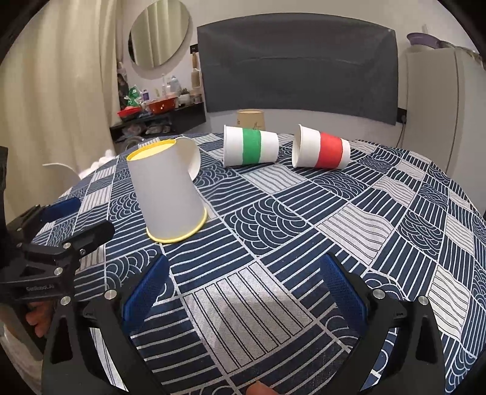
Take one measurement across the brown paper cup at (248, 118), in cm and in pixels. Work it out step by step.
Actual size: about 5.2 cm
Edges: (236, 117), (264, 120)
Size in pixels = sqrt((264 - 236)^2 + (120 - 117)^2) = 28 px
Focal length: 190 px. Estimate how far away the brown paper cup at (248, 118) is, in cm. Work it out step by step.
Distance = focal length * actual size / size in pixels = 190 * 5.2 / 28 = 35.3 cm
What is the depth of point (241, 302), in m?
0.127
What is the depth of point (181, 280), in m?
0.145
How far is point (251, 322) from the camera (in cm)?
11.2
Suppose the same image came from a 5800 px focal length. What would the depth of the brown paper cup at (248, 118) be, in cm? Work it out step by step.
Distance = focal length * actual size / size in pixels = 5800 * 5.2 / 28 = 1077.1 cm
